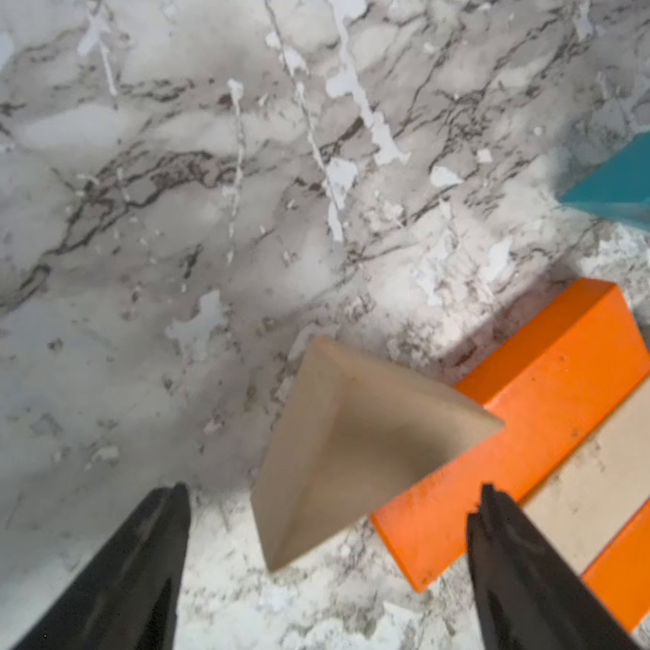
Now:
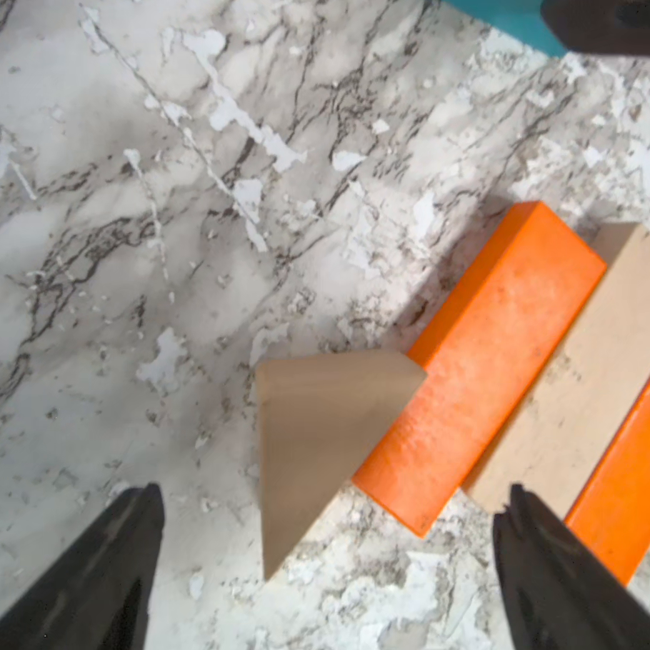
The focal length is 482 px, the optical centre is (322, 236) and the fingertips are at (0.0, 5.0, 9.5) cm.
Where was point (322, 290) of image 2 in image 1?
[383, 302]
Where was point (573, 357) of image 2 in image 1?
[603, 446]
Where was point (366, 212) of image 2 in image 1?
[446, 237]
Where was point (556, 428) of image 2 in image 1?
[570, 514]
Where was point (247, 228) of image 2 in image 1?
[329, 211]
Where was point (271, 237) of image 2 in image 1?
[350, 229]
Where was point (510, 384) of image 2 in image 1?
[542, 456]
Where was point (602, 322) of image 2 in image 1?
[636, 419]
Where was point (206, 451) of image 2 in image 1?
[214, 438]
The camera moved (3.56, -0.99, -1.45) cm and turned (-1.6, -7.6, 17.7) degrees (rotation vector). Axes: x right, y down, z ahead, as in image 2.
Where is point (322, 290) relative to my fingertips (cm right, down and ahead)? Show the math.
Same point in image 1: (383, 302)
Lens distortion: small
Without the rotation = (383, 302) rotated by (1.6, 7.6, -17.7) degrees = (464, 258)
Shift in x = 464 - 322 = 142 px
Pixels from centre = 464 - 322 = 142 px
Depth = (focal length × move right - pixels from centre × move ahead) / shift = (482 × 3.56 - 142 × (-1.45)) / 142 = (1715.92 - (-205.9)) / 142 = 1921.82 / 142 = 13.5 cm
Right of the camera = (x - centre x) × depth / focal length = (322 - 322) × 13.5 / 482 = 0.0 cm
Down from the camera = (y - centre y) × depth / focal length = (290 - 236) × 13.5 / 482 = 1.5 cm
From the fingertips = (right, down, depth) - fingertips = (0.0, 1.5, 13.5) - (0.0, 5.0, 9.5) = (0.0, -3.5, 4.0) cm
Between the fingers? no
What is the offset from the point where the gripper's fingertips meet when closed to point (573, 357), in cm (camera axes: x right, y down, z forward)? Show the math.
Same point in image 1: (603, 446)
Lens distortion: small
Without the rotation = (603, 446) rotated by (1.6, 7.6, -17.7) degrees = (748, 337)
Shift in x = 748 - 573 = 175 px
Pixels from centre = 748 - 322 = 426 px
Depth = (focal length × move right - pixels from centre × move ahead) / shift = (482 × 3.56 - 426 × (-1.45)) / 175 = (1715.92 - (-617.7)) / 175 = 2333.62 / 175 = 13.3 cm
Right of the camera ≈ 6.9 cm
Down from the camera ≈ 3.1 cm
From the fingertips = (right, down, depth) - fingertips = (6.9, 3.1, 13.3) - (0.0, 5.0, 9.5) = (6.9, -1.9, 3.8) cm
Between the fingers? no
